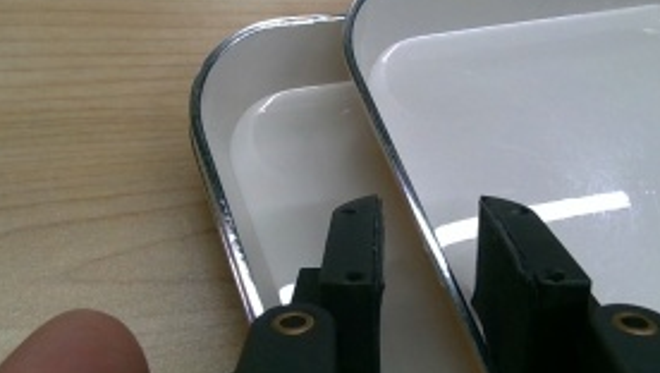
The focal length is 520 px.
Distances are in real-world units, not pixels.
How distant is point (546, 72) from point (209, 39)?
10.2cm

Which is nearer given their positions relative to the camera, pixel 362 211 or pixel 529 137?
pixel 362 211

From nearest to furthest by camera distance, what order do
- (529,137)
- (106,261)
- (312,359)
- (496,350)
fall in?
(312,359) < (496,350) < (106,261) < (529,137)

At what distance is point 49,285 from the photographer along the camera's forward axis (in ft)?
0.370

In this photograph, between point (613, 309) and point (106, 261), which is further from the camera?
point (106, 261)

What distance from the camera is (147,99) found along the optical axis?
14.2 centimetres

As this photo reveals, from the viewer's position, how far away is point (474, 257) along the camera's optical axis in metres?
0.115

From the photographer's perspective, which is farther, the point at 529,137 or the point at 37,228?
the point at 529,137

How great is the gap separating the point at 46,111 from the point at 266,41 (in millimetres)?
57

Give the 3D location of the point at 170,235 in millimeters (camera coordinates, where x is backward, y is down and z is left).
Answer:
(-124, 11, 36)

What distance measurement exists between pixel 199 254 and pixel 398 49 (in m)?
0.083

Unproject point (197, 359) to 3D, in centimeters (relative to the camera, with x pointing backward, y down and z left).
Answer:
(-11.1, 3.6, 2.8)

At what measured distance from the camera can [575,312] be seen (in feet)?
0.221

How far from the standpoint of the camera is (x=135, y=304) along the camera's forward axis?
114 mm

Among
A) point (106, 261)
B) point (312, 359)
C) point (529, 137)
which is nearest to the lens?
point (312, 359)

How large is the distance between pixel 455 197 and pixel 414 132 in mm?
22

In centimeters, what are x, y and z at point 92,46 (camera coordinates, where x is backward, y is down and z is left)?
(-14.7, -3.7, 6.3)

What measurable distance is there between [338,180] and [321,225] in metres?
0.014

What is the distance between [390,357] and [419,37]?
10.1 cm

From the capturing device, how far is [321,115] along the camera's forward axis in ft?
0.452

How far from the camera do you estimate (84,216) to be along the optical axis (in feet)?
0.401

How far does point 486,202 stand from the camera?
91mm

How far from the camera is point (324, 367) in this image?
58mm
